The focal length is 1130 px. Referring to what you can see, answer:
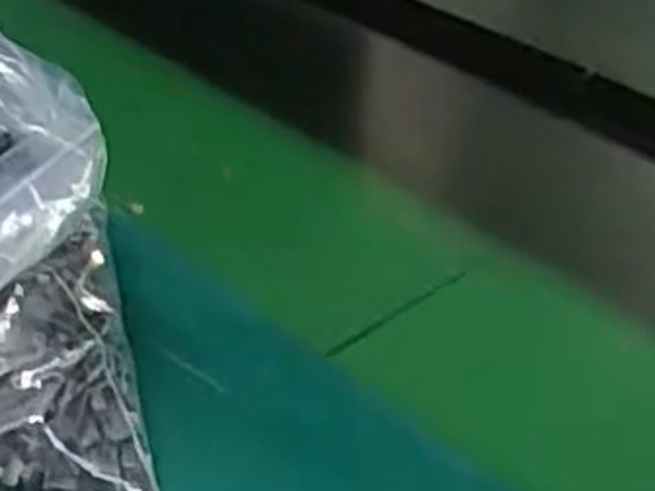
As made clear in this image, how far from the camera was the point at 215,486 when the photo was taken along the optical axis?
1.341 feet

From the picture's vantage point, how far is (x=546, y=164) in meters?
0.67

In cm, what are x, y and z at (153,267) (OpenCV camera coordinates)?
(-7.7, 1.0, 49.3)

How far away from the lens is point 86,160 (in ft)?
1.30

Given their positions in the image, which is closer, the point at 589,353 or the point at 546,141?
the point at 589,353

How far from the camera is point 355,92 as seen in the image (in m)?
0.76

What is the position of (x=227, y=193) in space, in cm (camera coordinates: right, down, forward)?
(-5.2, -2.7, 58.7)

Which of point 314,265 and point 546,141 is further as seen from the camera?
point 546,141

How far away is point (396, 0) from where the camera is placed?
0.80 metres

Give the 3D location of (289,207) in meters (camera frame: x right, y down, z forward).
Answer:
(-0.020, -0.019, 0.577)

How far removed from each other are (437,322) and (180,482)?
14.9cm

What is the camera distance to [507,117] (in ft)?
2.30

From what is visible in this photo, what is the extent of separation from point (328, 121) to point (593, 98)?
0.17 meters

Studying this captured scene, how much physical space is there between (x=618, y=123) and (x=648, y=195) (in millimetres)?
59

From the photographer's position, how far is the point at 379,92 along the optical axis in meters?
0.74

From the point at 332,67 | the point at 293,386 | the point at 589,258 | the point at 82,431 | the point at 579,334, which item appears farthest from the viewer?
the point at 332,67

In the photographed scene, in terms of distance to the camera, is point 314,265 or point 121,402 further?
point 314,265

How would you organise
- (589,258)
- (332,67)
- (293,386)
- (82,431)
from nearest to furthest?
(82,431), (293,386), (589,258), (332,67)

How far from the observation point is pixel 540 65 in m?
0.74

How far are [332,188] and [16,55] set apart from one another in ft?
0.67

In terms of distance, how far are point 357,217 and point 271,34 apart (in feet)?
0.86

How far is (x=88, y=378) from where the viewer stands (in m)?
0.40

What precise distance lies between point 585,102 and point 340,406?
333 millimetres
